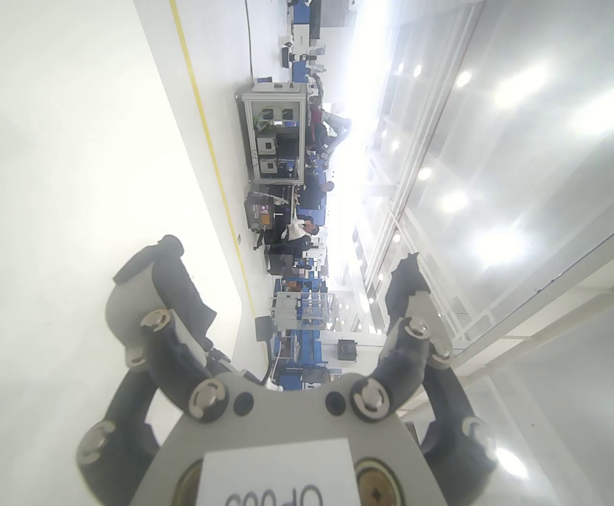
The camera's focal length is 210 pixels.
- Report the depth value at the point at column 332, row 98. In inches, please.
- About 223.5 inches.
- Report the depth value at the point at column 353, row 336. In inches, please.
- About 240.3 inches.
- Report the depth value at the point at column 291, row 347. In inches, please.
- About 212.9 inches.
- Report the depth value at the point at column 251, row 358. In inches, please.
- About 147.7 inches.
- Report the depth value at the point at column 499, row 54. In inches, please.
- About 134.9 inches.
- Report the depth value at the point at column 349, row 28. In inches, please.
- About 193.6 inches.
